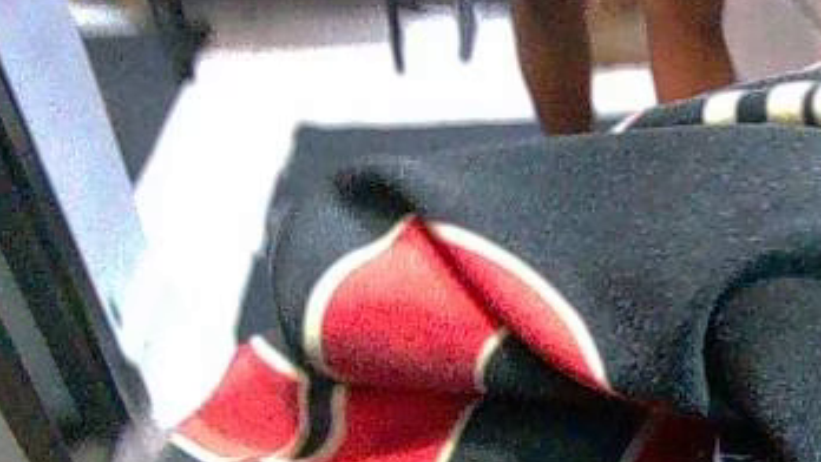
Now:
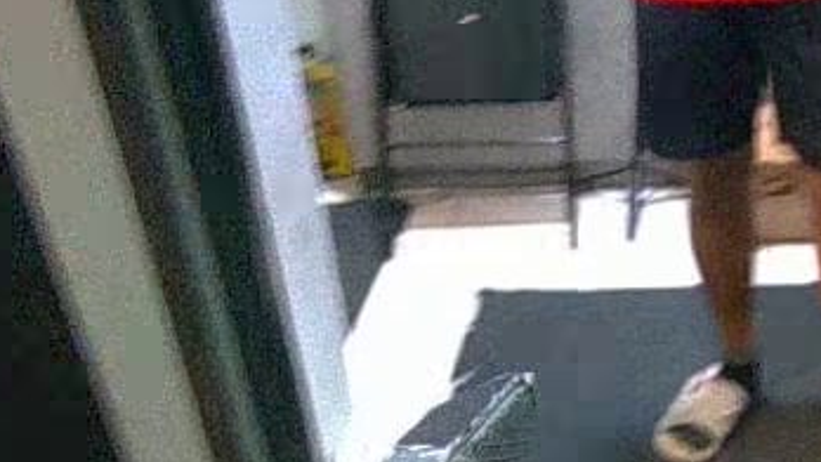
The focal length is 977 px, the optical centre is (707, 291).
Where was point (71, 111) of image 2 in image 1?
out of view
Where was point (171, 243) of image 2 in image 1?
out of view
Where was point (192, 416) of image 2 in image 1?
out of view
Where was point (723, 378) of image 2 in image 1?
hidden
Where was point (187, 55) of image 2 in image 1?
out of view
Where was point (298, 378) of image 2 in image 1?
[57, 219]
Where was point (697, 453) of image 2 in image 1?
hidden
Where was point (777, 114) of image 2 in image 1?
out of view
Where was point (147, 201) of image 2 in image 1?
out of view
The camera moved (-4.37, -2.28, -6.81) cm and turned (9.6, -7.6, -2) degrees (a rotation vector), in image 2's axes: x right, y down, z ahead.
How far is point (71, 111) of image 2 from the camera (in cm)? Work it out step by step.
In image 1: out of view, so can't triangulate
Depth by eye ≈ 83.8 cm
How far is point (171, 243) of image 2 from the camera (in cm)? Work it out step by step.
In image 1: out of view, so can't triangulate
Depth by eye ≈ 88.4 cm
